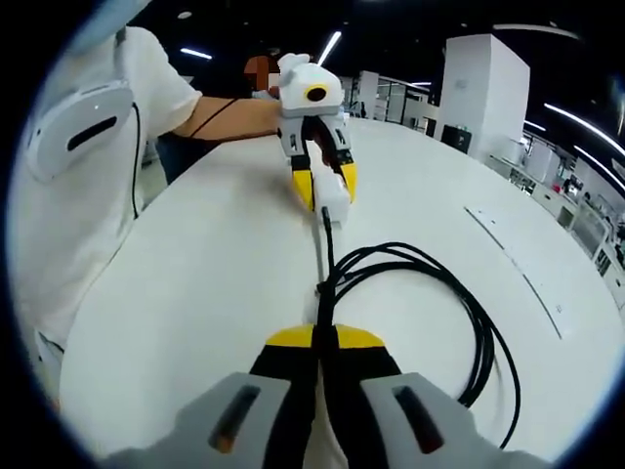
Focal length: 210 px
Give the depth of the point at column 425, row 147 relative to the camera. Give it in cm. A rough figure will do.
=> 80 cm
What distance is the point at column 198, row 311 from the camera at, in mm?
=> 137 mm
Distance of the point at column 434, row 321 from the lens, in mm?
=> 142 mm
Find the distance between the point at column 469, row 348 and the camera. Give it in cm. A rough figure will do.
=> 12 cm
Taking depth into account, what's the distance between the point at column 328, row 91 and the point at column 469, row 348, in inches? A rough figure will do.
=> 12 in
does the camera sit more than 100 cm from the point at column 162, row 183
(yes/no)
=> yes
